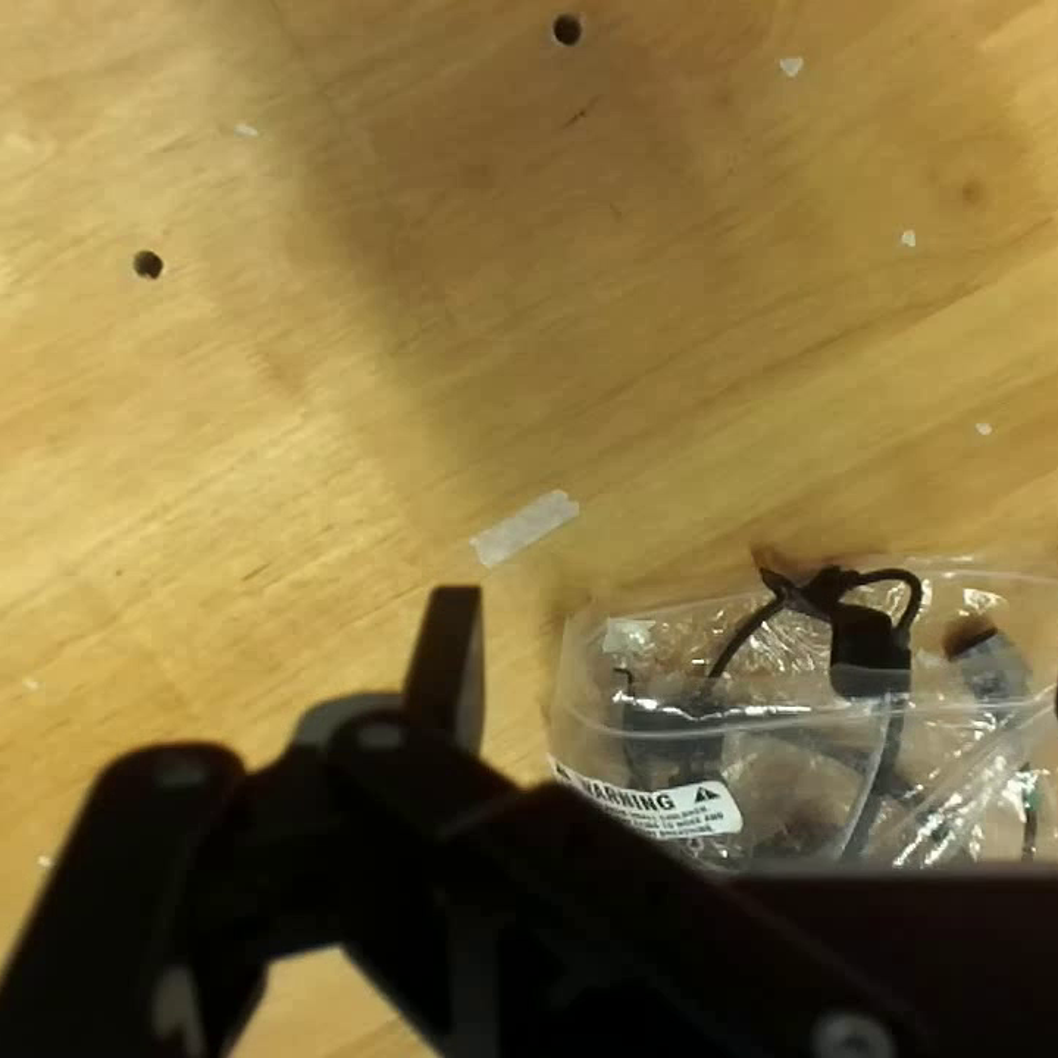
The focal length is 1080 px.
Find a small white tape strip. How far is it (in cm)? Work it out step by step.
Position in the image: (525, 526)
Edge pixels: (474, 559), (572, 499)
Size in pixels = sqrt((572 - 474)^2 + (559 - 499)^2) = 115 px
Actual size: about 4.1 cm
Depth = focal length * actual size / size in pixels = 1080 * 4.1 / 115 = 38.5 cm
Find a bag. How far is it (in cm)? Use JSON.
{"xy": [659, 617], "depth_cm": 39.9}
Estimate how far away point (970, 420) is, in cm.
39.0
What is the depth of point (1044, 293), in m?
0.38
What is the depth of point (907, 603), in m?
0.41
